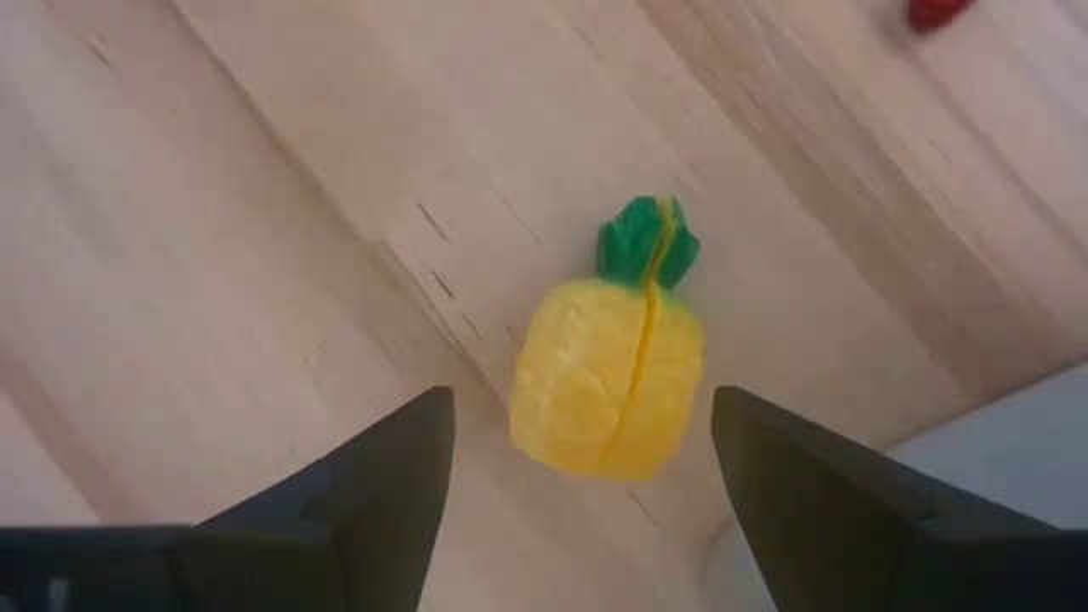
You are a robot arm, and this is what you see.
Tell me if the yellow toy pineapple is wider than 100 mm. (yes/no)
No.
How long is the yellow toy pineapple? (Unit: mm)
~76 mm.
